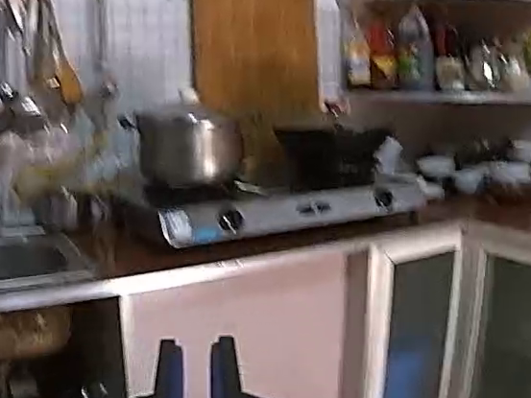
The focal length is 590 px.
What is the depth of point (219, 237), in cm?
118.0
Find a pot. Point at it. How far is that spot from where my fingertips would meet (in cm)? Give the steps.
Where the fingertips would meet: pixel (197, 363), depth ≈ 12.9 cm
Pot: pixel (187, 144), depth ≈ 126.9 cm
Ahead = object depth - fingertip depth = 126.9 - 12.9 = 114.0 cm
Right of the fingertips ≈ -1.1 cm
Down from the fingertips ≈ -15.6 cm
Distance = sqrt(ahead^2 + right^2 + down^2) = sqrt(114.0^2 + (-1.1)^2 + (-15.6)^2) = 115.1 cm
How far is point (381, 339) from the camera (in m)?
1.347
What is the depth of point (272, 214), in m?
1.245
